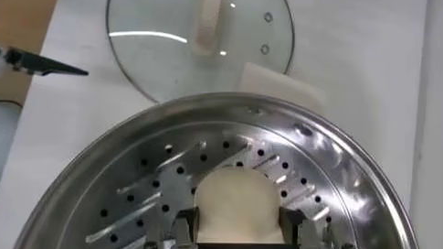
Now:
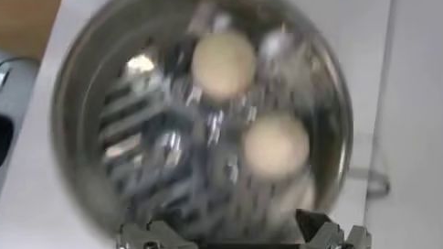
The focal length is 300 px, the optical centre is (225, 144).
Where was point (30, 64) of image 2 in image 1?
[10, 108]
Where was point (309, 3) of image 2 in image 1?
[331, 64]
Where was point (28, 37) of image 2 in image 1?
[10, 71]
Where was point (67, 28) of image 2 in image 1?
[41, 109]
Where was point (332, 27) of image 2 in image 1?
[358, 91]
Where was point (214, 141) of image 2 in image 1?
out of view
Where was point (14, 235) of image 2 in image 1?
out of view
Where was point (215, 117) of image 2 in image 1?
out of view
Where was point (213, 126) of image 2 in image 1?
out of view
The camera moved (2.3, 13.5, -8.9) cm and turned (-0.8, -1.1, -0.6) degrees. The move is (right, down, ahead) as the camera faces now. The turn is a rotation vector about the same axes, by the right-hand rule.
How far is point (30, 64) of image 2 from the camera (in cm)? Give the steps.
In image 1: (10, 108)
Lens distortion: small
With the camera's turn undone = (10, 108) rotated by (0.8, 1.1, 0.6) degrees = (19, 102)
Disparity in y = 102 - 64 = 38 px
Pixels from centre = 102 - 144 = -42 px
Depth = (focal length × move down - pixels from centre × move ahead) / disparity = (300 × 13.5 - (-42) × (-8.9)) / 38 = (4050 - 373.8) / 38 = 3676.2 / 38 = 96.7 cm
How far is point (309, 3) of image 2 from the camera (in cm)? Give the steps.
In image 1: (331, 64)
Lens distortion: small
With the camera's turn undone = (331, 64) rotated by (0.8, 1.1, 0.6) degrees = (339, 60)
Disparity in y = 60 - 3 = 57 px
Pixels from centre = 60 - 144 = -84 px
Depth = (focal length × move down - pixels from centre × move ahead) / disparity = (300 × 13.5 - (-84) × (-8.9)) / 57 = (4050 - 747.6) / 57 = 3302.4 / 57 = 57.9 cm
